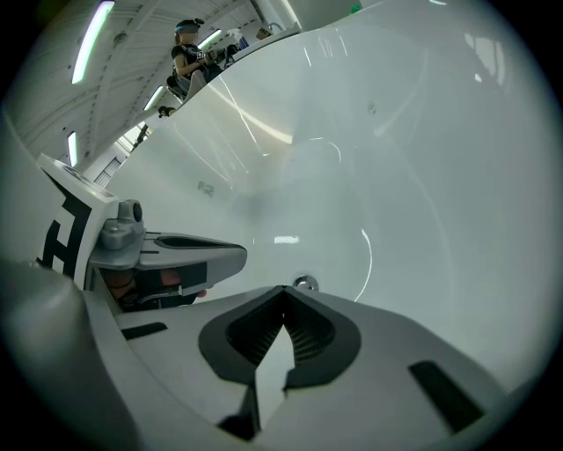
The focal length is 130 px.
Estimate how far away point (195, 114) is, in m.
0.41
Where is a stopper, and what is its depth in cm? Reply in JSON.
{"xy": [304, 283], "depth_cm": 30.5}
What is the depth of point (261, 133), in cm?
64.4
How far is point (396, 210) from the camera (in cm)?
24.3
